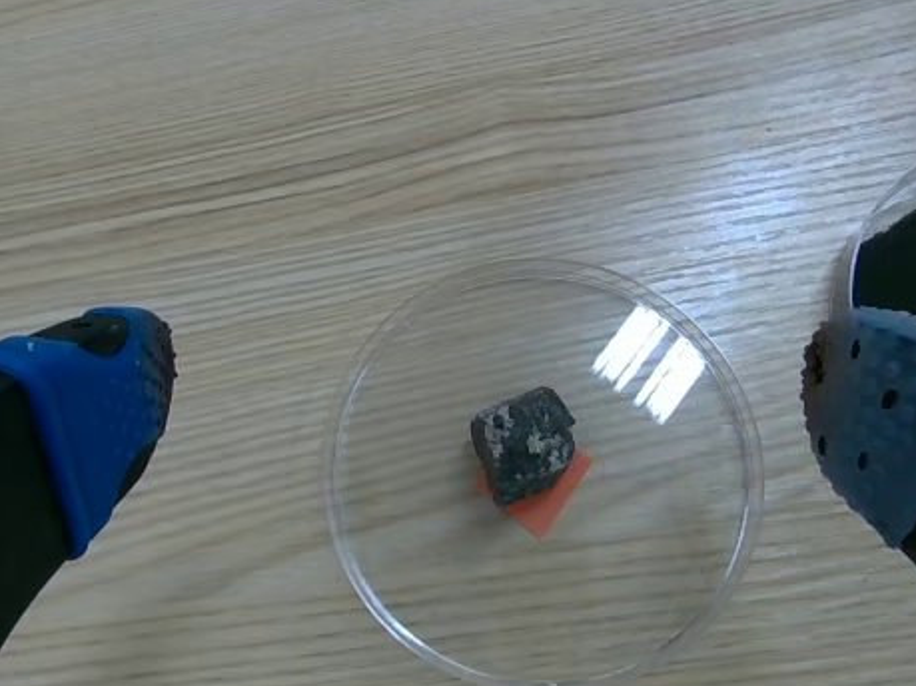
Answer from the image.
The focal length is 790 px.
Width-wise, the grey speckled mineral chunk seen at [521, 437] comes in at 2.0 centimeters.
